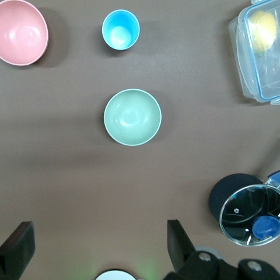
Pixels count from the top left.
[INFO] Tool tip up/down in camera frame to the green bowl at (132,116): Up.
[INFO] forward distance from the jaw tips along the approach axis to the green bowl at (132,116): 42.0 centimetres.
